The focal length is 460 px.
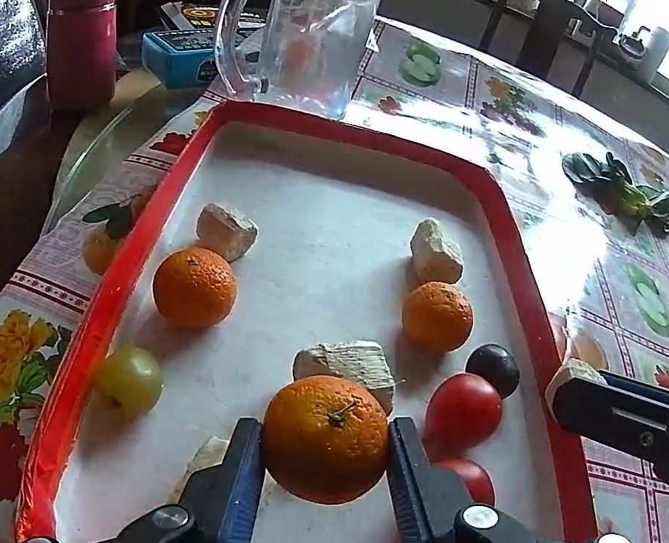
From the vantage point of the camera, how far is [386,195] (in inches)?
12.28

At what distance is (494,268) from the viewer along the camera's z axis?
282 millimetres

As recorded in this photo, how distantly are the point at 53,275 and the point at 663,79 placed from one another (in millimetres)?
2062

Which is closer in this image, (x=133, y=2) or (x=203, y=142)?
(x=203, y=142)

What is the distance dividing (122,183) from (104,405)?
15.6 centimetres

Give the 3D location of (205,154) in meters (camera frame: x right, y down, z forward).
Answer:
(-0.082, -0.076, 0.278)

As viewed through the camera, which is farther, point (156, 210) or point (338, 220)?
point (338, 220)

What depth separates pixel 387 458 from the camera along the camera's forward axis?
109 mm

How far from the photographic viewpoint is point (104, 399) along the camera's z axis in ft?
0.472

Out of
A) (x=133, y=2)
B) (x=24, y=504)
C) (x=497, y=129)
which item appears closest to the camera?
(x=24, y=504)

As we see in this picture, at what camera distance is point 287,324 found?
8.29 inches

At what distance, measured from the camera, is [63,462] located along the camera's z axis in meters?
0.126

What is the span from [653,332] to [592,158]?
259mm

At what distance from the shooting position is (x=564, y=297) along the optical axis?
0.956 feet

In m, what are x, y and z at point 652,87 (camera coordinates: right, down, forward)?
(1.219, -0.741, 1.340)

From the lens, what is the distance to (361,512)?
6.03 inches

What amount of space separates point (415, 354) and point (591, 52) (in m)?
1.584

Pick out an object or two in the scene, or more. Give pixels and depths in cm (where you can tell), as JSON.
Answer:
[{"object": "clear plastic jug", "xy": [306, 36]}, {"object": "red-rimmed tray", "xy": [103, 339], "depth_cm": 16.1}, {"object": "dark plum", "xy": [492, 369], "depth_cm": 19.8}, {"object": "green grape-like fruit", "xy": [130, 380], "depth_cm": 14.9}, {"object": "blue box", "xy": [180, 47], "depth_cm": 36.3}, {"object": "maroon flask", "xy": [82, 43], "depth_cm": 32.8}]
